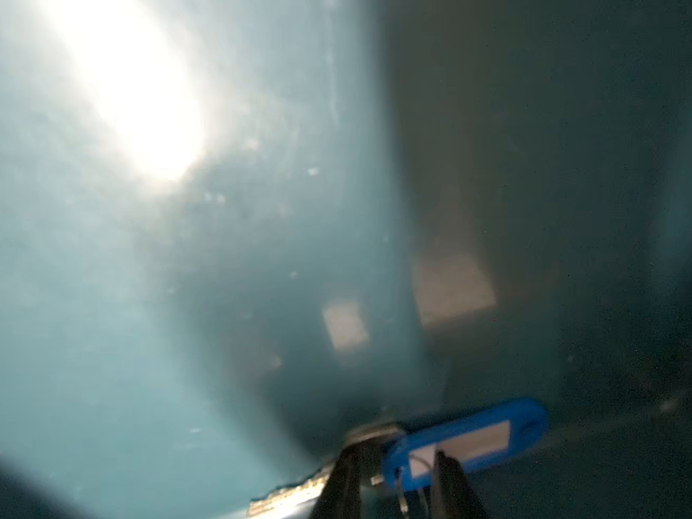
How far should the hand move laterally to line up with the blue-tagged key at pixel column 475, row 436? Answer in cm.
Maybe 2.1cm to the right.
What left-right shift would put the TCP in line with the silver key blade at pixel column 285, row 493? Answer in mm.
About 32mm to the left.
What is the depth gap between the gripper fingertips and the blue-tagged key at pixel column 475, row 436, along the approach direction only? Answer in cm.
Still 0.6cm.
